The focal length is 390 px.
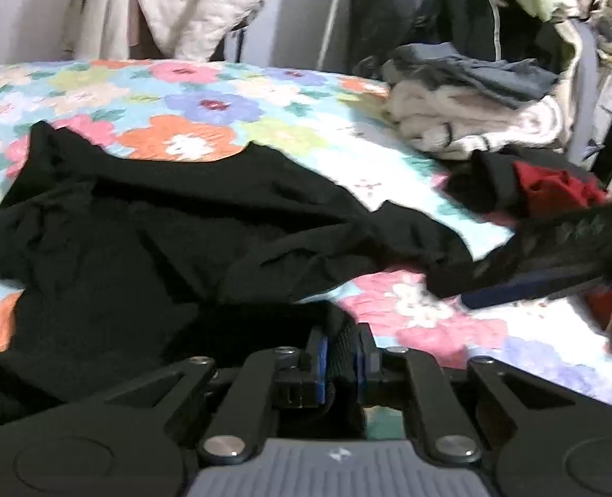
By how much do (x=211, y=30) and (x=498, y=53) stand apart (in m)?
0.92

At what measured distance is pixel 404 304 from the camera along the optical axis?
0.31 metres

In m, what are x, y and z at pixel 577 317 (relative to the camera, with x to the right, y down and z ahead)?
(0.278, 0.074, 0.334)

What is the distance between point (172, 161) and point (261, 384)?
35.8 cm

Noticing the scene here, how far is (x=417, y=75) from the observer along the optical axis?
53.7 cm

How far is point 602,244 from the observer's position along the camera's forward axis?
4.98 inches

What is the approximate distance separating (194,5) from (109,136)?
0.66 meters

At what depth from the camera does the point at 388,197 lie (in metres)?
0.44

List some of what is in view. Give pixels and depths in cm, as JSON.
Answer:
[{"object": "flowered quilt", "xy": [206, 110], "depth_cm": 54.9}, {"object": "black shirt", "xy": [164, 231], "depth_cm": 31.5}]

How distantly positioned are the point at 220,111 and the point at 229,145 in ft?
0.39

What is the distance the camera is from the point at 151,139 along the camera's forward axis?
0.44 m

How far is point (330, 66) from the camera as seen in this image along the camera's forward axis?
1.20 meters

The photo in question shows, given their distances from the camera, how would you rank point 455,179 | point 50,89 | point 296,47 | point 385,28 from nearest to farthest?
point 455,179, point 50,89, point 385,28, point 296,47

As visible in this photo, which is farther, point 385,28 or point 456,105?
point 385,28

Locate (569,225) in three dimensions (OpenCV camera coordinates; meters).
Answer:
(0.107, -0.009, 0.135)

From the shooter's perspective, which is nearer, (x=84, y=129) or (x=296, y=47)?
(x=84, y=129)

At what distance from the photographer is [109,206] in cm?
32.3

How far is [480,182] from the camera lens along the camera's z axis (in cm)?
44.4
